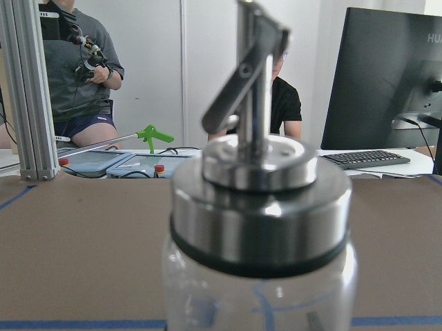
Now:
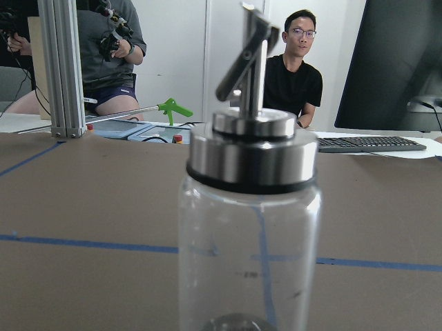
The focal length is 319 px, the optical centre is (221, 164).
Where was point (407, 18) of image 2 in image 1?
[385, 38]
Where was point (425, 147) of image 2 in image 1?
[408, 160]
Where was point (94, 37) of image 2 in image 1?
[68, 65]
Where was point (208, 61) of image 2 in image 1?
[186, 82]
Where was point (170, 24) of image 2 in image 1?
[145, 47]
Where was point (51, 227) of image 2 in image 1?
[16, 303]
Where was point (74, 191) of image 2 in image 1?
[45, 249]
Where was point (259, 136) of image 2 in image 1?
moved
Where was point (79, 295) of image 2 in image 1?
out of view
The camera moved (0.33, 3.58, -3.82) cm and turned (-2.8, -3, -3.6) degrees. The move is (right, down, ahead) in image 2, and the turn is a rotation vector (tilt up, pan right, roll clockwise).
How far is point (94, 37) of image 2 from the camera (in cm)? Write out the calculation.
Same point in image 1: (68, 65)
Lens distortion: small
Corrected for the turn = (68, 65) rotated by (2.8, 3, 3.6) degrees = (93, 41)
Shift in y = 41 - 37 = 4 px, too small to triangulate
Estimated depth ≈ 155.1 cm
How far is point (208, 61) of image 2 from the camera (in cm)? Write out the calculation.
Same point in image 1: (186, 82)
Lens distortion: small
Corrected for the turn = (186, 82) rotated by (2.8, 3, 3.6) degrees = (208, 64)
Shift in y = 64 - 61 = 3 px, too small to triangulate
Estimated depth ≈ 247.6 cm
